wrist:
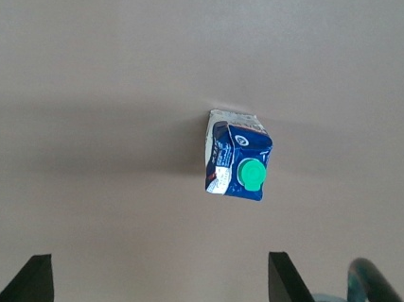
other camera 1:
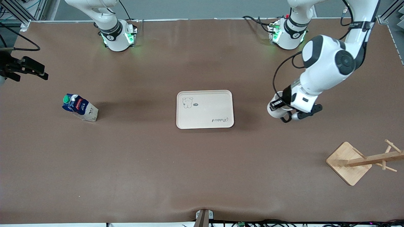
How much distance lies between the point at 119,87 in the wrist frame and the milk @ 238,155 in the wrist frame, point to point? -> 26.5 centimetres.
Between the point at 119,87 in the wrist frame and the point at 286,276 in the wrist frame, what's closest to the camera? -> The point at 286,276 in the wrist frame.
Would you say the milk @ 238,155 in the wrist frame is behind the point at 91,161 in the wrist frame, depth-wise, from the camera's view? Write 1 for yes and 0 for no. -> 0
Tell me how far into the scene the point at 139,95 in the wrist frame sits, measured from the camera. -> 58.9 centimetres.
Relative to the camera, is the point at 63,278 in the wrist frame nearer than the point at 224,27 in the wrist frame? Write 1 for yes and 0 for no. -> 0
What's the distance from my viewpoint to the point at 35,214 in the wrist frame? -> 64.1 centimetres.
